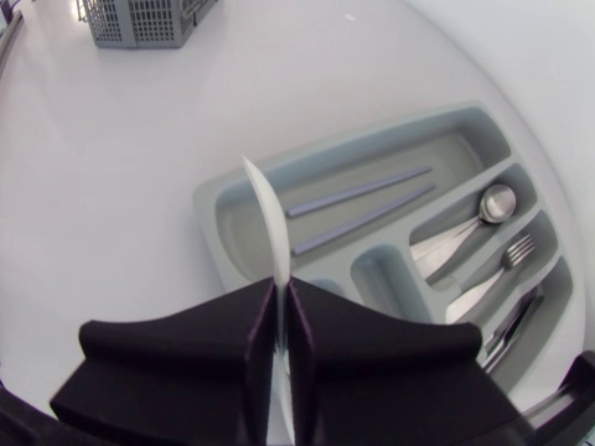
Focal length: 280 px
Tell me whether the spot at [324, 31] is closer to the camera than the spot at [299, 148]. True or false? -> false
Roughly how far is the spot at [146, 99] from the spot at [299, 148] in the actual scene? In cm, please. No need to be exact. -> 18
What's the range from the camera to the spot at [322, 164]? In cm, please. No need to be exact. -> 23
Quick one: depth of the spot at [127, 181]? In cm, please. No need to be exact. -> 21
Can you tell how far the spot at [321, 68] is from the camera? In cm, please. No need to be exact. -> 32
